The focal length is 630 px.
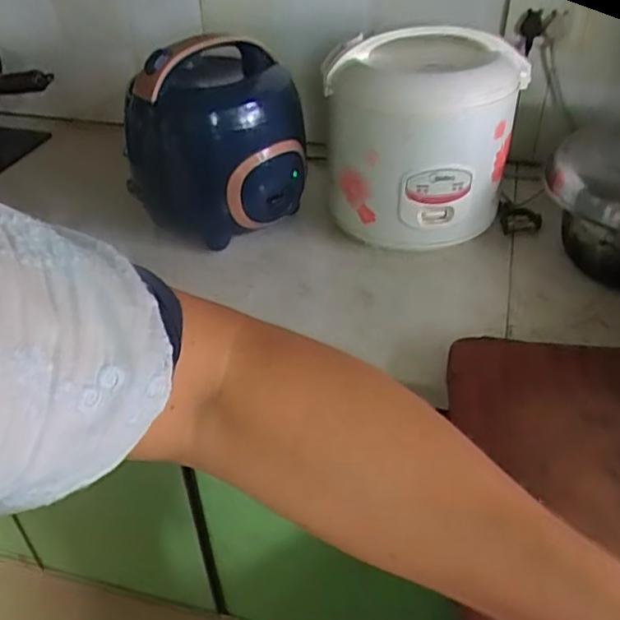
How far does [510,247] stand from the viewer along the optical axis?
36.85 inches

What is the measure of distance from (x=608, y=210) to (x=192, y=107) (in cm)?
54.2

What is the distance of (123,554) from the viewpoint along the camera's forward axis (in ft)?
3.734

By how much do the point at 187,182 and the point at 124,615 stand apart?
0.828 meters

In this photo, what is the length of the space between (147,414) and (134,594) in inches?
45.31

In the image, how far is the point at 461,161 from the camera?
801 mm

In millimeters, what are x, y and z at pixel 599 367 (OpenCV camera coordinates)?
(317, 63, 690)

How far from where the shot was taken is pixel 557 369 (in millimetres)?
680

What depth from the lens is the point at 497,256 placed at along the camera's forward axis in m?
0.918

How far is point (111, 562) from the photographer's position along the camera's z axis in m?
1.159

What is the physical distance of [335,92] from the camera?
82.4 cm

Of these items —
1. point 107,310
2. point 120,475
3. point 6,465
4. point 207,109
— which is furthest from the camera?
point 120,475

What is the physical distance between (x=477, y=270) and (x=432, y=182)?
6.86 inches

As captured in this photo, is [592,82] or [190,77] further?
[592,82]

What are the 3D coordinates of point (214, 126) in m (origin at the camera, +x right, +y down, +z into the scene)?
(-0.123, -0.237, 0.810)

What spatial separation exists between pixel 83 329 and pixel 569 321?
0.800 m

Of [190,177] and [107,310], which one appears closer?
[107,310]

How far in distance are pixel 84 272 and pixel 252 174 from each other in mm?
625

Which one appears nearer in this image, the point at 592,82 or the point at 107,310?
the point at 107,310

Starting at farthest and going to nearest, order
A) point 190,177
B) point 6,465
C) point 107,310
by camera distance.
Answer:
1. point 190,177
2. point 107,310
3. point 6,465

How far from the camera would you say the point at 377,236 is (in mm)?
873

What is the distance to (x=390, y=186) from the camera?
80.8 cm

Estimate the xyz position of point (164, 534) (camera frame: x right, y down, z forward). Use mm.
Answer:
(-250, 384, 1078)
